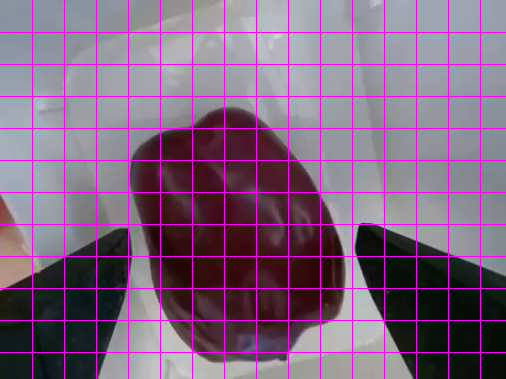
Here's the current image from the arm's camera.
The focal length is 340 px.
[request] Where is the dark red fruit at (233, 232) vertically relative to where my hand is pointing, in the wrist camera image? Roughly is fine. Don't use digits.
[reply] Up: ten millimetres
